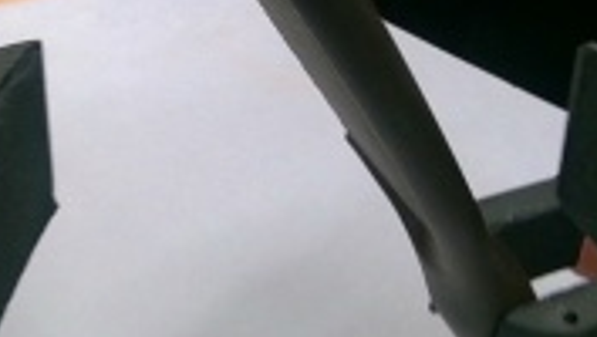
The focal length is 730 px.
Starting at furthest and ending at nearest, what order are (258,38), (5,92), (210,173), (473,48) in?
(473,48) → (258,38) → (210,173) → (5,92)

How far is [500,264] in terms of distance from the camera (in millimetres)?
139

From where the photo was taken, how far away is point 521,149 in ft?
1.448

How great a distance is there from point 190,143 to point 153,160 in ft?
0.081

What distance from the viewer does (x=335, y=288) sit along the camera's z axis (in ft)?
1.051

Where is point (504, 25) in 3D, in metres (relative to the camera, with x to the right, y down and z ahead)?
(0.331, -0.234, 1.199)

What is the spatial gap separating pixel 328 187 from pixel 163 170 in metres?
0.083

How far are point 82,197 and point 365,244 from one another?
130mm

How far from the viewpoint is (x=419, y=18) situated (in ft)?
4.238

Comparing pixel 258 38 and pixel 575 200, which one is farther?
pixel 258 38

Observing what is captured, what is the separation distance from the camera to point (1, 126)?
8.6cm

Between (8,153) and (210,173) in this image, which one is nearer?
(8,153)

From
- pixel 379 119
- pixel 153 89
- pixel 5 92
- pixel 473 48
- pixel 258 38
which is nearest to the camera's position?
pixel 5 92

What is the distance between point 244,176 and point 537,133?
7.89 inches

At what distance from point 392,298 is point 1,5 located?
29.8 cm

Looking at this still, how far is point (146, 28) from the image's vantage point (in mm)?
457

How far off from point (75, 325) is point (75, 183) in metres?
0.079

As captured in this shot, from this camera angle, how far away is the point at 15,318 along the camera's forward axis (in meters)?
0.266

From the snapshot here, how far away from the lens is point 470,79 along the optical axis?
49.9 centimetres

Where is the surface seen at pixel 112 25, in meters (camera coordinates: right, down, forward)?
(-0.118, -0.091, 0.450)

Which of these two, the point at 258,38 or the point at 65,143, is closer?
the point at 65,143

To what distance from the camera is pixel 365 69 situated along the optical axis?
0.363 ft

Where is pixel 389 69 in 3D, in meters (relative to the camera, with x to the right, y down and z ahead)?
(0.014, -0.015, 0.112)
